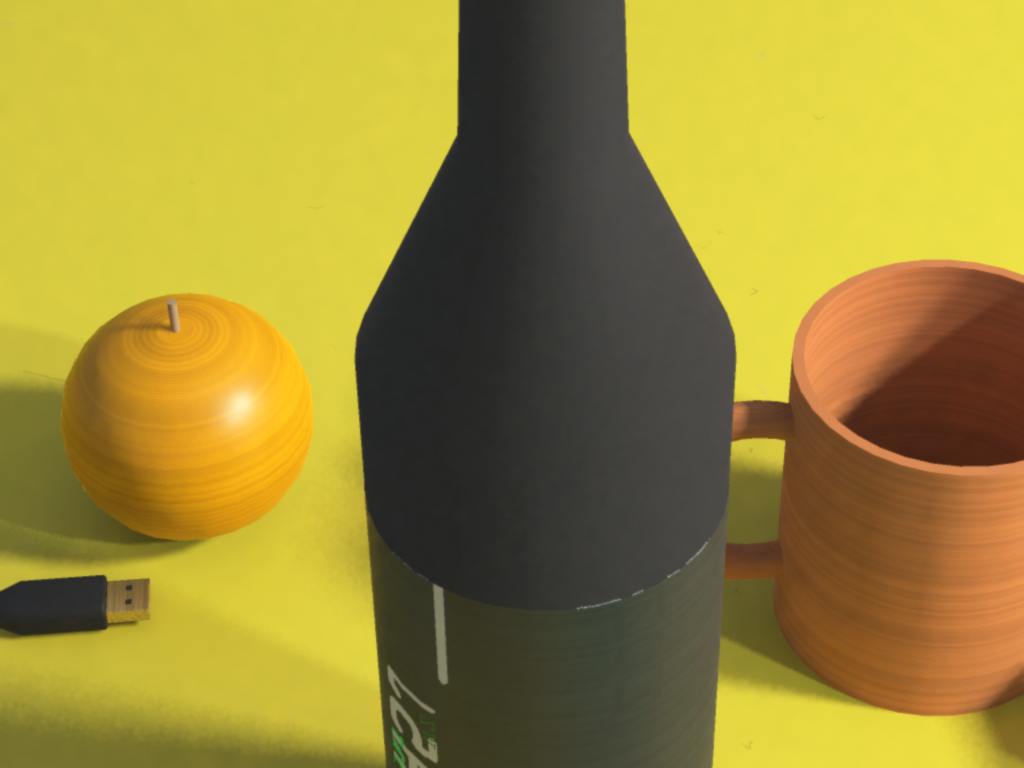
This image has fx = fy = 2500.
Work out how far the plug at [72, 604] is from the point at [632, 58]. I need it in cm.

Approximately 31.6 centimetres.

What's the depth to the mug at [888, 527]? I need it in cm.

Approximately 62.4 centimetres.

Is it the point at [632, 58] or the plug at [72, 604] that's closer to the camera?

The plug at [72, 604].

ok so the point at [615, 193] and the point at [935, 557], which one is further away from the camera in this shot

The point at [935, 557].

